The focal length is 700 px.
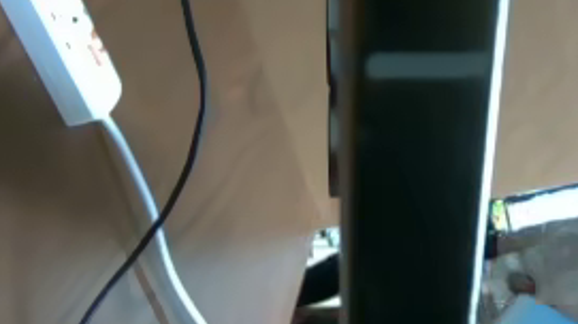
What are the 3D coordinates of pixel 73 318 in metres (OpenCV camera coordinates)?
(-0.146, 0.108, 0.514)

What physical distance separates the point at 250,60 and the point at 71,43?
0.418 m

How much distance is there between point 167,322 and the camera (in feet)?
2.039

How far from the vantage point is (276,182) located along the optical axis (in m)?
0.934

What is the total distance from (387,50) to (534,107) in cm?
91.0

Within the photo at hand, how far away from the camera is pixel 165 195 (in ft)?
2.179

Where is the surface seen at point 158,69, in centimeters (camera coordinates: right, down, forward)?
(-12.2, -9.0, 69.7)

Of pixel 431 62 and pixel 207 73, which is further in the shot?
pixel 207 73

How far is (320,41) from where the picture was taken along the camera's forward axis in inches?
37.29

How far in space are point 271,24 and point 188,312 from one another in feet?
1.435

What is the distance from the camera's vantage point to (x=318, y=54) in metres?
0.958

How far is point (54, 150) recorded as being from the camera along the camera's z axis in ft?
1.737

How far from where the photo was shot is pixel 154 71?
2.256ft

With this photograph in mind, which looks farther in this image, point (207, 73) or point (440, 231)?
point (207, 73)

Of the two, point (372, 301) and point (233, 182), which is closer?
point (372, 301)

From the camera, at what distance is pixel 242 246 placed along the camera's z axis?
79.4cm

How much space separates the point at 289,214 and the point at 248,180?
130 mm

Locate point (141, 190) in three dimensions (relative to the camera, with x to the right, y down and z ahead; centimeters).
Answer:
(-12.1, 2.4, 61.5)

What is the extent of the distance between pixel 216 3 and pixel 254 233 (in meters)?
0.280

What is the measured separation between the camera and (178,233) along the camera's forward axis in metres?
0.668

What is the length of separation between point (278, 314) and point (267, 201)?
14.0 centimetres
